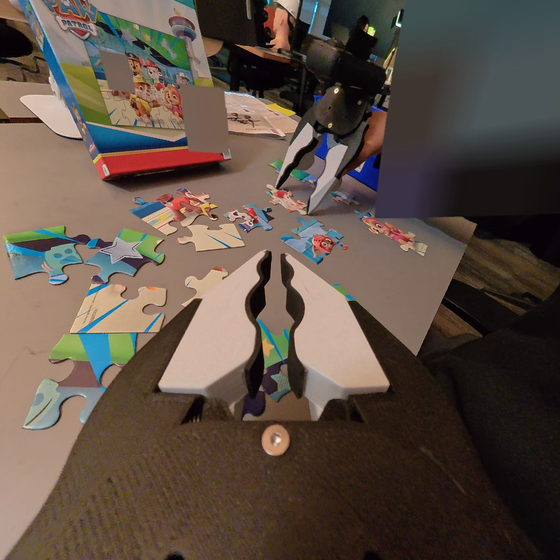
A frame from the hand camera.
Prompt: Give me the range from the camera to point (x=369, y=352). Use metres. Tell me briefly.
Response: The image puts point (x=369, y=352) at a depth of 0.074 m.

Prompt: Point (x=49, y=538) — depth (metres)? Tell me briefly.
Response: Point (x=49, y=538) has a depth from the camera of 0.041 m.

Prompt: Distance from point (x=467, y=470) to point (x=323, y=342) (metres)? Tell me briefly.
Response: The distance of point (x=323, y=342) from point (x=467, y=470) is about 0.043 m.

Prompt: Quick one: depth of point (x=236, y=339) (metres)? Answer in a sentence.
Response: In this image, the depth of point (x=236, y=339) is roughly 0.079 m.

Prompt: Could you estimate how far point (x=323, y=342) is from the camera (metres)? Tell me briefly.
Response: The z-distance from the camera to point (x=323, y=342) is 0.078 m.

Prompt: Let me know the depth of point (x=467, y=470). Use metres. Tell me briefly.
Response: The camera sees point (x=467, y=470) at a depth of 0.049 m.

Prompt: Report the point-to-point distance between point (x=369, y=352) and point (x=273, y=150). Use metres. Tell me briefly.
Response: Point (x=369, y=352) and point (x=273, y=150) sit about 0.533 m from each other.

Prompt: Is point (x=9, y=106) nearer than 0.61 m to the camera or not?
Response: yep

